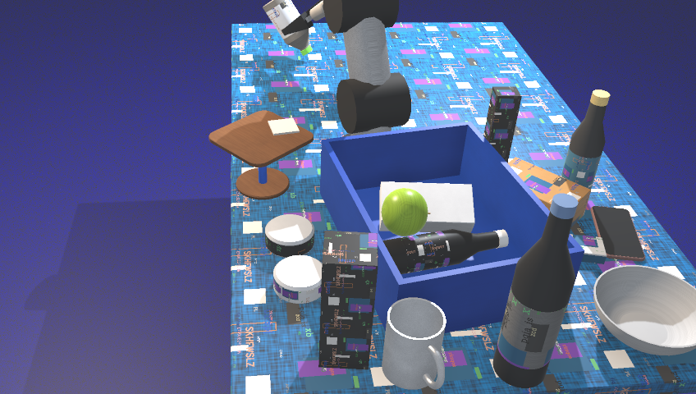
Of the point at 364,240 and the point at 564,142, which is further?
the point at 564,142

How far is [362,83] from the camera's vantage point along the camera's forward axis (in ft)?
4.42

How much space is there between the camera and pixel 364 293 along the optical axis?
3.065 feet

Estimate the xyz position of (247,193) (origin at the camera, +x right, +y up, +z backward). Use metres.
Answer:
(-0.190, 0.007, -1.345)

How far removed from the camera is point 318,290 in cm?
111.8

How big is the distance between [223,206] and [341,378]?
1.46m

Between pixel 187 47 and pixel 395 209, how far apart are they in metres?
2.53

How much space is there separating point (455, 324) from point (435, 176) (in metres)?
0.41

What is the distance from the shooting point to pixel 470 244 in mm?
1188

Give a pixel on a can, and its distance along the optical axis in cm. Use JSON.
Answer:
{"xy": [289, 235], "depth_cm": 120.4}

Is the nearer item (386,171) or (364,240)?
(364,240)

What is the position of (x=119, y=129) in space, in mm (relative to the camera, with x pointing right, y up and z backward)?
(-884, 262, -2758)

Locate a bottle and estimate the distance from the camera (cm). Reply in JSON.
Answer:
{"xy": [441, 248], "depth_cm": 116.7}

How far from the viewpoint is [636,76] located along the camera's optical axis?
336.1 centimetres

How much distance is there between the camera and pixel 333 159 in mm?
1247

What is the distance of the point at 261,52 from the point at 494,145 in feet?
2.54

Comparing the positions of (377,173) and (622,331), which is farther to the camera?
(377,173)

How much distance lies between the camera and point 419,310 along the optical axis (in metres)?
1.01

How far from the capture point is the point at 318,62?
1840 mm
